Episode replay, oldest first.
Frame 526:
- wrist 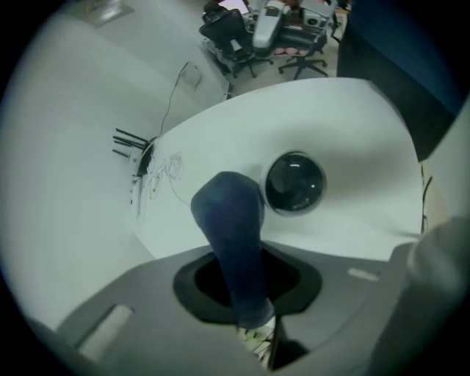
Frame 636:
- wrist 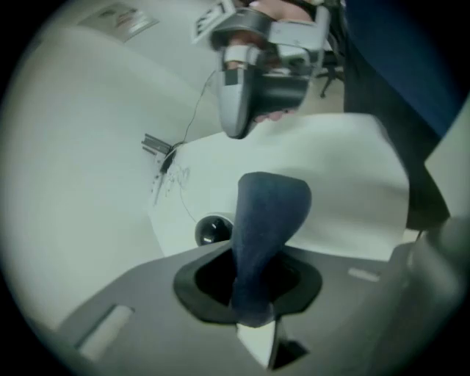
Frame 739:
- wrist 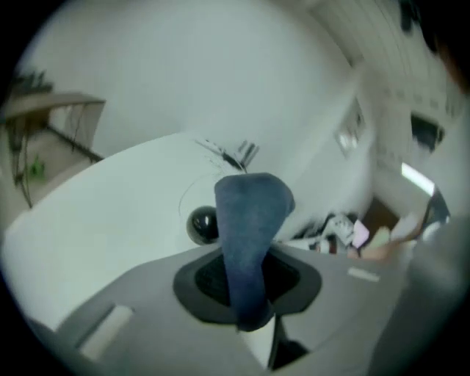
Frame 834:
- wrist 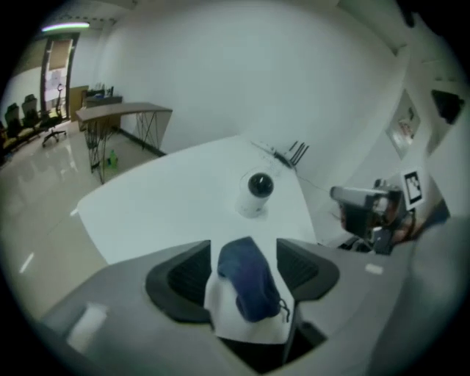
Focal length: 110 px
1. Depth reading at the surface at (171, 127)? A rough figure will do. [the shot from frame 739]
31 inches from the camera.
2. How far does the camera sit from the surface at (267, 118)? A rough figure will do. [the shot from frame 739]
Close to 34 inches.
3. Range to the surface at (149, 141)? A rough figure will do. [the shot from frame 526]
The surface at (149, 141) sits about 20 inches away.
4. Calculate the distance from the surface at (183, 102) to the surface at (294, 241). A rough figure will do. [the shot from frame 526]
approx 44 inches
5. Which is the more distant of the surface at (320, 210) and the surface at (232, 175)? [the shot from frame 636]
I'd go with the surface at (232, 175).
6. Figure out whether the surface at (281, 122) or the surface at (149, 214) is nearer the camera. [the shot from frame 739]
The nearer one is the surface at (149, 214).
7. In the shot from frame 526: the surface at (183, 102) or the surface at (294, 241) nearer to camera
Closer: the surface at (294, 241)
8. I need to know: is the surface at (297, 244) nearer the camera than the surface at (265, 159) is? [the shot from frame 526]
Yes.
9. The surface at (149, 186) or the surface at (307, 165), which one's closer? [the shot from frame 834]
The nearer one is the surface at (149, 186).
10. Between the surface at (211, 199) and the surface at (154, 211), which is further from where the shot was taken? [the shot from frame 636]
The surface at (154, 211) is deeper.
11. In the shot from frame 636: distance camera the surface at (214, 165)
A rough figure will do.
Roughly 14 inches from the viewpoint.
